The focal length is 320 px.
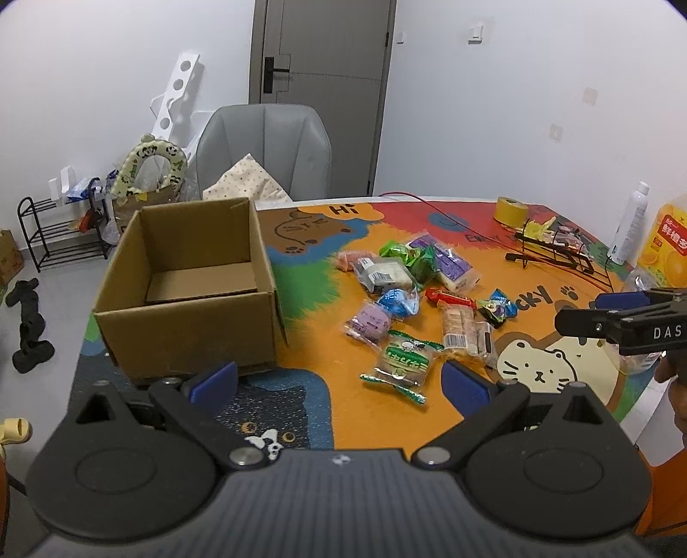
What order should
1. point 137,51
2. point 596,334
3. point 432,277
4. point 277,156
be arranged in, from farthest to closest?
point 137,51 → point 277,156 → point 432,277 → point 596,334

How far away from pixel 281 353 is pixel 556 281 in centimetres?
50.0

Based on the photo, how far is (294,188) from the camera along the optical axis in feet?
3.63

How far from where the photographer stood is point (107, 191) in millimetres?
1304

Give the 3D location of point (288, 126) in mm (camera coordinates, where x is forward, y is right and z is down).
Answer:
(1028, -186, -571)

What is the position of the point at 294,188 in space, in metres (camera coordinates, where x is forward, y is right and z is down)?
(1.107, -0.166, -0.353)

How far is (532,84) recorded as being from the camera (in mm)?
845

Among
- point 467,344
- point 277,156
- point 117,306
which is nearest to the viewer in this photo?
point 117,306

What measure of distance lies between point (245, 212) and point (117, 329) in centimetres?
23.5

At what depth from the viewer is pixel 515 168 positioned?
105.1cm

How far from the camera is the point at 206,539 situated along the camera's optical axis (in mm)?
35

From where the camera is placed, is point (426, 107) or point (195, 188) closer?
point (426, 107)

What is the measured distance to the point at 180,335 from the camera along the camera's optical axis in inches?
9.22

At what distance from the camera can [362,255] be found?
0.46m

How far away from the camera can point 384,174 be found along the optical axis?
6.763ft

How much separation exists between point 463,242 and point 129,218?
5.484 ft

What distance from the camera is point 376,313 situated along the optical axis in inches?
13.85

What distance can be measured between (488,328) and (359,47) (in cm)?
201.3

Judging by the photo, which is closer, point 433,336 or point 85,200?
point 433,336

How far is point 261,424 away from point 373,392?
0.11 m

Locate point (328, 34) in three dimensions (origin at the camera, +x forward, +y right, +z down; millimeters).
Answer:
(1506, -76, -1544)

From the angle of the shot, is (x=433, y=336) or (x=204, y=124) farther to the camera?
(x=204, y=124)

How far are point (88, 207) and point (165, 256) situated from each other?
1.85m
